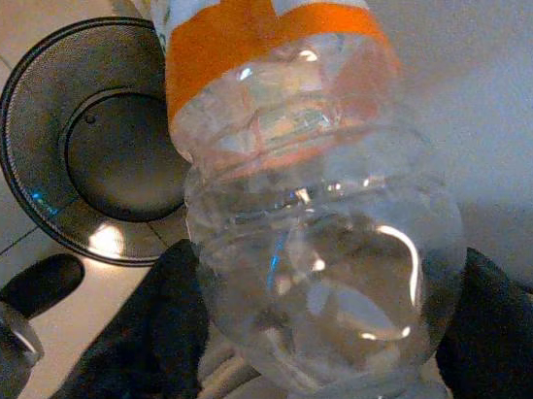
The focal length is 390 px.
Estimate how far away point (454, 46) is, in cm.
20.0
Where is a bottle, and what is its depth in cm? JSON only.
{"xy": [325, 230], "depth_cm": 7.2}
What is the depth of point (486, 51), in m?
0.189
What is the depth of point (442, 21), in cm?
19.6
